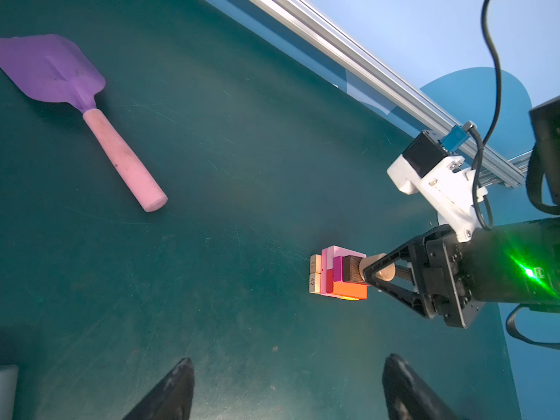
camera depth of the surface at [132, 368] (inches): 8.3
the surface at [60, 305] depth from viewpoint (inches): 8.1
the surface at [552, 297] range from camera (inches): 5.2
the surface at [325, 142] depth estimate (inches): 16.7
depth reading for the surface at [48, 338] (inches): 7.7
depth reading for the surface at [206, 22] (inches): 14.9
